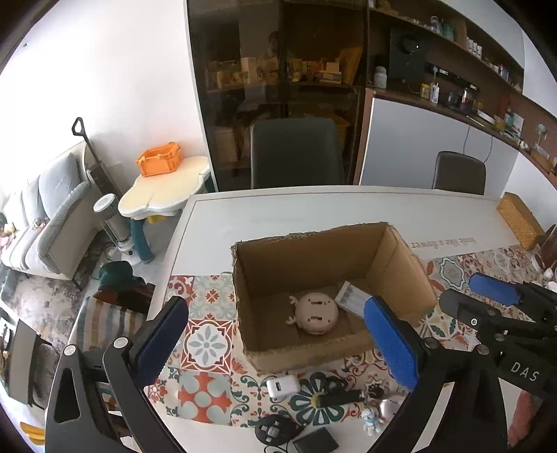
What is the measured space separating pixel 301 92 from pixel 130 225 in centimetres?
142.7

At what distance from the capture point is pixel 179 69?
97.0 cm

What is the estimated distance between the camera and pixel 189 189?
1121 millimetres

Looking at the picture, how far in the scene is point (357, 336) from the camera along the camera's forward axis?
7.44 inches

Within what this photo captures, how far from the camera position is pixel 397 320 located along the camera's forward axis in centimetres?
8.1

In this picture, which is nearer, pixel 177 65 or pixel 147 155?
pixel 177 65

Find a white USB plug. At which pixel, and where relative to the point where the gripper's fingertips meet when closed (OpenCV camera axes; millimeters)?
(282, 387), offset (9, 171, 111)

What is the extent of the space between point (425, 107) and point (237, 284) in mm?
1218

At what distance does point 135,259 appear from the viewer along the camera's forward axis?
4.488ft

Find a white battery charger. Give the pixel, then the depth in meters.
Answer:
[352,300], 0.352 meters

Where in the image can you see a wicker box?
(519,220)

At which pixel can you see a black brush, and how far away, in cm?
(339,399), 23.3 cm

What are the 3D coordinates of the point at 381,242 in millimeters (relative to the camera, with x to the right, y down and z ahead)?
(171, 9, 319)

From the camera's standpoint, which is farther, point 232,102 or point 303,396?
point 232,102

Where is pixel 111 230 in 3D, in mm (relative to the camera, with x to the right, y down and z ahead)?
(-1172, -46, 1192)

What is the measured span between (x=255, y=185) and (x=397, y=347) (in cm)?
87.6

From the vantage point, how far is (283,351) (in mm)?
180

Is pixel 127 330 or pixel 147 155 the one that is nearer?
pixel 127 330

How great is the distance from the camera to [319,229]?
507 millimetres

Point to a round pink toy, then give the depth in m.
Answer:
[316, 313], 0.320 m

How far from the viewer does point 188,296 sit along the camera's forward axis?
397 millimetres

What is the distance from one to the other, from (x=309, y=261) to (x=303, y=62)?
1205 mm

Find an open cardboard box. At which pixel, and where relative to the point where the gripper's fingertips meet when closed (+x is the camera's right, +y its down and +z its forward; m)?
[275,359], offset (-0.001, 0.095, 0.070)
